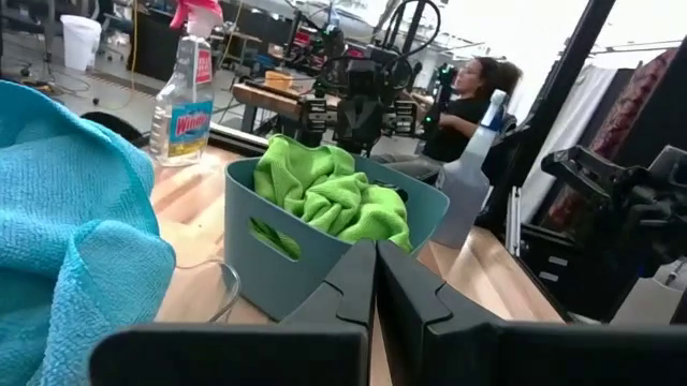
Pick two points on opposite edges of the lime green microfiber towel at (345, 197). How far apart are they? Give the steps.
Real size ~ 17.0 cm
Endpoints: (263, 156), (408, 228)
Size in the image = sqrt((408 - 263)**2 + (228 - 156)**2) = 162 px
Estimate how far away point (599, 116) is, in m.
2.974
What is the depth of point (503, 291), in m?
0.536
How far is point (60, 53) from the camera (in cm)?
430.5
